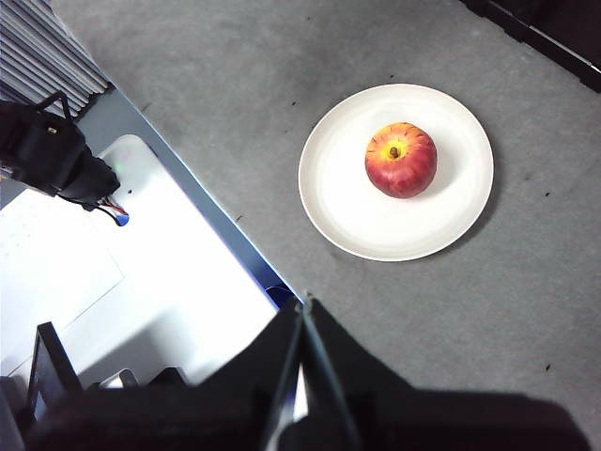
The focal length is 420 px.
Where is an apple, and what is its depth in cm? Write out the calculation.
Location: (401, 150)
Endpoints: (400, 122), (400, 197)
Apparent size = 197 - 122 = 75 px
Real size ~ 7.3 cm
Depth = focal length * real size / apparent size = 420 * 7.3 / 75 = 40.9 cm
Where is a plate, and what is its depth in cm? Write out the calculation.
Location: (377, 225)
Endpoints: (299, 172), (492, 172)
Apparent size = 492 - 299 = 193 px
Real size ~ 20.1 cm
Depth = focal length * real size / apparent size = 420 * 20.1 / 193 = 43.7 cm
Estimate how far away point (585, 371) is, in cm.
37.4
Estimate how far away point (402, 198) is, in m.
0.431
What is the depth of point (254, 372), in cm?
8.4
